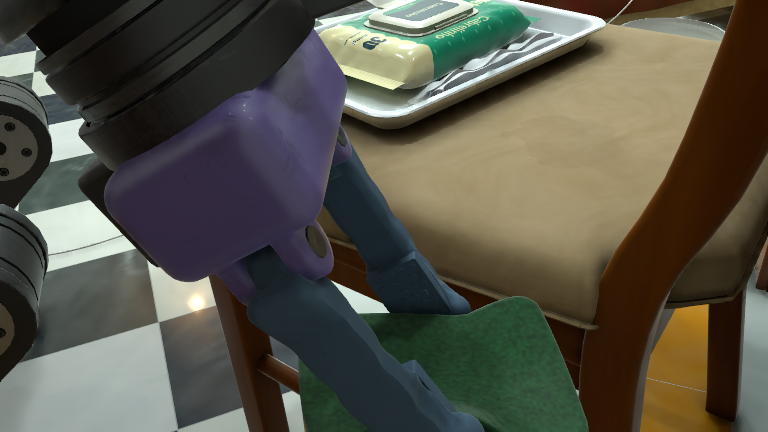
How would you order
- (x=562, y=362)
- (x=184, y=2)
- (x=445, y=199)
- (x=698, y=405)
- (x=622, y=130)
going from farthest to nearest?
(x=698, y=405) → (x=622, y=130) → (x=445, y=199) → (x=562, y=362) → (x=184, y=2)

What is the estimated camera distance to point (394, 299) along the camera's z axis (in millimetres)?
260

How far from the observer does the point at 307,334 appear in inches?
7.07

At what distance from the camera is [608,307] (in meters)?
0.368

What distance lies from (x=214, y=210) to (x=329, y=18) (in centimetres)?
220.3

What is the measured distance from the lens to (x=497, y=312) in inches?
10.20

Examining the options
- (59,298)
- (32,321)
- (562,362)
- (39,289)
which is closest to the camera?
(562,362)

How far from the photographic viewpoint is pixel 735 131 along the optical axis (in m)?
0.284

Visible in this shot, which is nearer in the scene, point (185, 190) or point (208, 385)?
point (185, 190)

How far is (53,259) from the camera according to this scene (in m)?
1.179

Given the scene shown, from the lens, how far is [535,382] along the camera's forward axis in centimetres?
23.9

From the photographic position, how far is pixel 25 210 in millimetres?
1327

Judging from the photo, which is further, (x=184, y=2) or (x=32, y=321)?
(x=32, y=321)

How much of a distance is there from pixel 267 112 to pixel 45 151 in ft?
2.737

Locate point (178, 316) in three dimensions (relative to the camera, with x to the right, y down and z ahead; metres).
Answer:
(-0.311, 0.152, 1.029)

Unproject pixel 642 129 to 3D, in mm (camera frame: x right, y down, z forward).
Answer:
(185, -62, 487)

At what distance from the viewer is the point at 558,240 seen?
15.14 inches

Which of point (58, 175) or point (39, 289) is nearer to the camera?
point (39, 289)

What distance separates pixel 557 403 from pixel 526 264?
0.522ft

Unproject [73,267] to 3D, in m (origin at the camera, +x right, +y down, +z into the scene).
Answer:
(-0.527, 0.087, 1.155)

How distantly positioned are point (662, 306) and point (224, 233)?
10.86 inches

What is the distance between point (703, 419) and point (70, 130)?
1.472m

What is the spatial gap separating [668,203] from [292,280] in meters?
0.217
